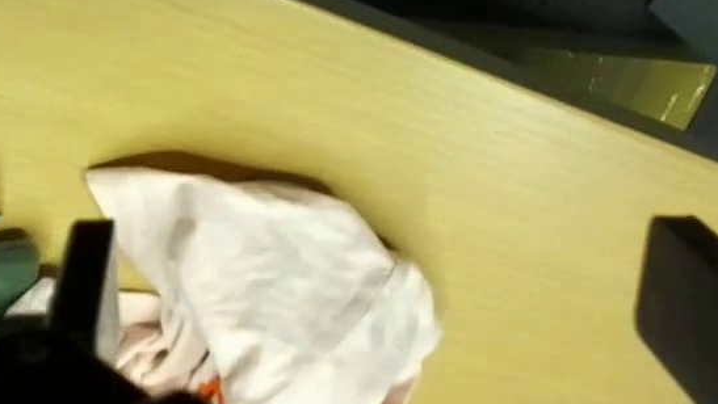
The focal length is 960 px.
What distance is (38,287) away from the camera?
44.3cm

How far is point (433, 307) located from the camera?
51.3cm

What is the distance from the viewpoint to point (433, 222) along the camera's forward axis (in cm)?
48.6

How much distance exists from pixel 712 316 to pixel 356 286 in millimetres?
340

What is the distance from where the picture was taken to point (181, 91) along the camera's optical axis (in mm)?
401

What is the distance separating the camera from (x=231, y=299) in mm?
460

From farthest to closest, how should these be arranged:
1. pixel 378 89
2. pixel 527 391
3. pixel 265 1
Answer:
pixel 527 391 → pixel 378 89 → pixel 265 1

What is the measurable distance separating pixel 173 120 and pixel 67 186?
0.190ft

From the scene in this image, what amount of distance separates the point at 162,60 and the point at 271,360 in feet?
0.56

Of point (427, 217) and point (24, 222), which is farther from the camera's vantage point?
point (427, 217)

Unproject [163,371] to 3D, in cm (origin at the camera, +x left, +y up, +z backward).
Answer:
(10.1, -8.8, -49.1)

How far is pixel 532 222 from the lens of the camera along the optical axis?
1.649ft

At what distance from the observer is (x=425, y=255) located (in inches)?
19.58

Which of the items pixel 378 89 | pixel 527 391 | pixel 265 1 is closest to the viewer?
pixel 265 1

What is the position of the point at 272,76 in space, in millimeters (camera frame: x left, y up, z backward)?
(37, 54, -408)

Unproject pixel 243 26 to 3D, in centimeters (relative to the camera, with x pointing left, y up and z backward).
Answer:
(4.7, 7.2, -39.0)

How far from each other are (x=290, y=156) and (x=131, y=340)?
0.421 feet

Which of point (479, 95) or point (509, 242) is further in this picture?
point (509, 242)

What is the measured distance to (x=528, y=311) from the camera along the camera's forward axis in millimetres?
542

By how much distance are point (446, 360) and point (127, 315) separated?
18.2 centimetres

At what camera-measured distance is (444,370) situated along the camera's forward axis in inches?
21.82

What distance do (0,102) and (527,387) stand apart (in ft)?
1.14

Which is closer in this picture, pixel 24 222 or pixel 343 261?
pixel 24 222
